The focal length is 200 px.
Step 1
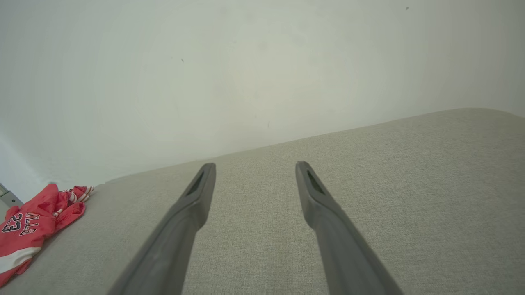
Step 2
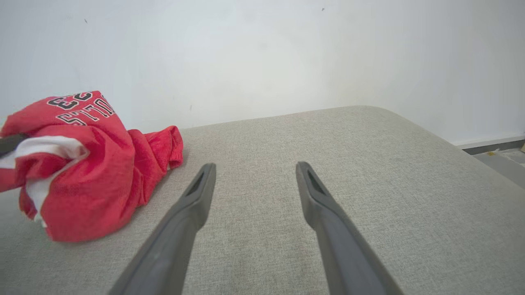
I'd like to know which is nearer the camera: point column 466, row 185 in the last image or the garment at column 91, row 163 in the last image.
The garment at column 91, row 163 in the last image.
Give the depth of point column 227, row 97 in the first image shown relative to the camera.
595 millimeters.
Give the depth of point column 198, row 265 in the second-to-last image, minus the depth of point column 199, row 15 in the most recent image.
-229 millimeters.
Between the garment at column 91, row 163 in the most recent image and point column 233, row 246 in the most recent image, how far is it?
156 millimeters.
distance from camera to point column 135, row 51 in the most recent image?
493 millimeters.
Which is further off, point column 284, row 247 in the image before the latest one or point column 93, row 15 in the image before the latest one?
Point column 93, row 15 in the image before the latest one.
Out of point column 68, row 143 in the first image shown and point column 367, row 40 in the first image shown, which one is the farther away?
Point column 68, row 143 in the first image shown.
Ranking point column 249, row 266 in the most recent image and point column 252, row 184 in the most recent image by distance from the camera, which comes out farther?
Point column 252, row 184 in the most recent image.
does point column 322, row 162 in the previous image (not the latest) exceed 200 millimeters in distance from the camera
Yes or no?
Yes.
